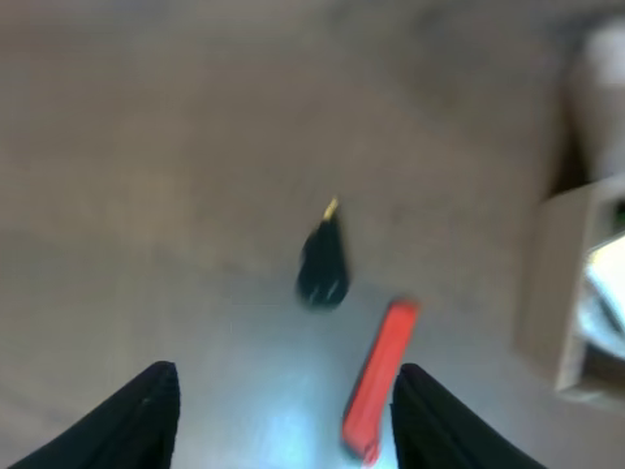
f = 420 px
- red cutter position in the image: column 378, row 381
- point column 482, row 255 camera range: 377 mm
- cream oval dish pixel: no cream oval dish in view
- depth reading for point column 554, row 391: 365 mm
